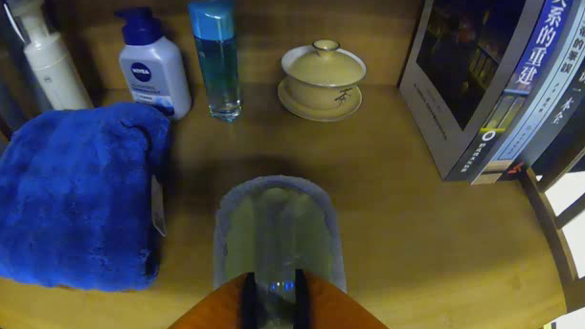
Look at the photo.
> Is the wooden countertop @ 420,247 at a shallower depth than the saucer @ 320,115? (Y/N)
Y
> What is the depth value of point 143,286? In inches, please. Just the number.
7
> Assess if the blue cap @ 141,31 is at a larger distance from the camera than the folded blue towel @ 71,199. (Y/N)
Y
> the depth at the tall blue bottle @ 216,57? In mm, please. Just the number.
246
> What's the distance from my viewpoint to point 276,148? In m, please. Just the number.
0.27
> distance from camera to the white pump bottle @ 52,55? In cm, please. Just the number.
24
